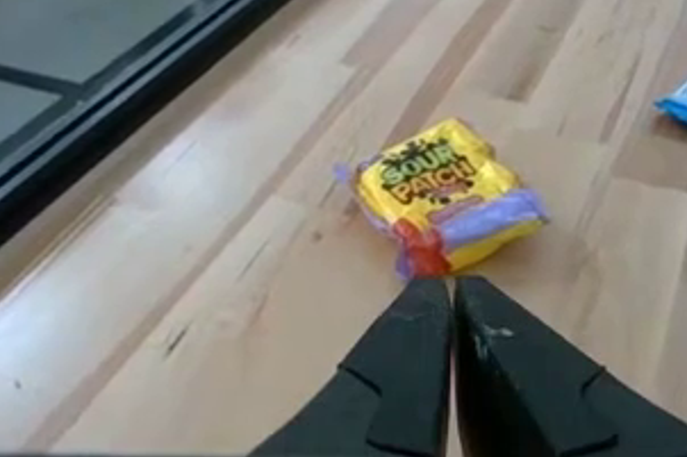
<question>Looking at the yellow packet at [451, 203], how wide is it?</question>
<answer>I'd say 6.1 centimeters.</answer>
<question>I want to know how far the yellow packet at [451, 203] is from the camera.</question>
<answer>The depth is 29.9 centimeters.</answer>
